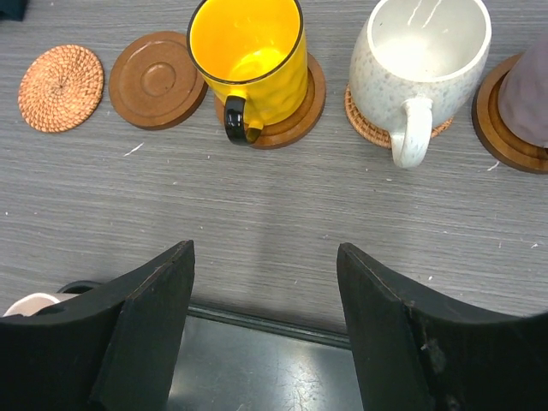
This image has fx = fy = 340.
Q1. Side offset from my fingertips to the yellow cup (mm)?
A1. Roughly 19 mm to the left.

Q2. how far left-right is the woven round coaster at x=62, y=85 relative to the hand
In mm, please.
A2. Maybe 231 mm to the left.

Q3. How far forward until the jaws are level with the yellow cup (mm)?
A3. I'd say 235 mm.

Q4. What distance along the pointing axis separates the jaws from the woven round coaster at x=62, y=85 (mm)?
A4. I'd say 265 mm.

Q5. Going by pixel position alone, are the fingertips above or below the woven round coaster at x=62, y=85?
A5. In the image, the fingertips are below the woven round coaster at x=62, y=85.

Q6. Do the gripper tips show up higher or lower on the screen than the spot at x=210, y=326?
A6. In the camera image, the gripper tips appear higher than the spot at x=210, y=326.

